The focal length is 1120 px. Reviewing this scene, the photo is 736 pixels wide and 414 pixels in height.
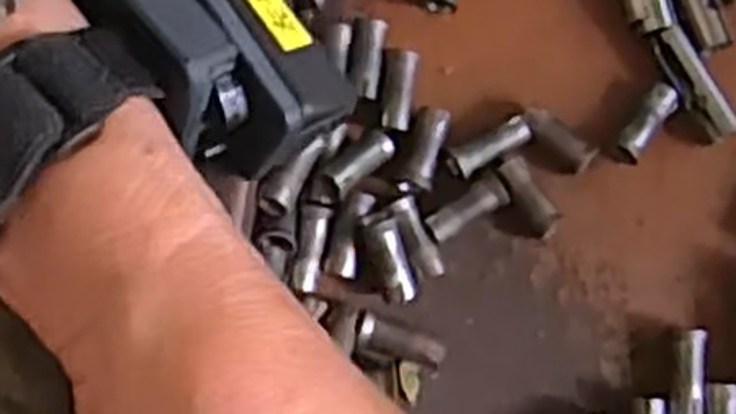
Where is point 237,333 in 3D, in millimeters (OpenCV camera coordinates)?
(-24, 23, 210)

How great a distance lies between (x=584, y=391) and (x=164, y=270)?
0.16 m

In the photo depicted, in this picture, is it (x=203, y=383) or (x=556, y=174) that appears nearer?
(x=203, y=383)

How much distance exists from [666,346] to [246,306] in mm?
155

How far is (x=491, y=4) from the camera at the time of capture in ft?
1.14

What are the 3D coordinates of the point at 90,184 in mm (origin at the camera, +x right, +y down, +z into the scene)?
(-55, -5, 223)

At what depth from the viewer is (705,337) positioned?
0.32 m

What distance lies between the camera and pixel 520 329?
32.9 cm

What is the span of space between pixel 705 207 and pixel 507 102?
66mm

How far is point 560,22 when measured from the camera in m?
0.34

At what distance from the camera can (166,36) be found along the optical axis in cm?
24.1

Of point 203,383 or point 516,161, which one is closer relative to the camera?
point 203,383

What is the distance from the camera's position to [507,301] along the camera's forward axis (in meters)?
0.33

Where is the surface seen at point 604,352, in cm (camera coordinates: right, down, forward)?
(6.8, 4.2, 32.8)

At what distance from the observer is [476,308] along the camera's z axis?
330mm

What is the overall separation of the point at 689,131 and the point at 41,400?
0.20 metres

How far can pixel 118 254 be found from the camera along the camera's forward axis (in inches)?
8.58

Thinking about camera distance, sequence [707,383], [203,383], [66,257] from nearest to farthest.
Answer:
[203,383]
[66,257]
[707,383]

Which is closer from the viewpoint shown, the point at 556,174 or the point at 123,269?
the point at 123,269

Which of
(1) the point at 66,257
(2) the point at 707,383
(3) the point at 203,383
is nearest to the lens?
(3) the point at 203,383

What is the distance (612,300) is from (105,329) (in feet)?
0.54

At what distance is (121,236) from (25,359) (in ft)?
0.40

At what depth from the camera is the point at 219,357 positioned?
206 mm
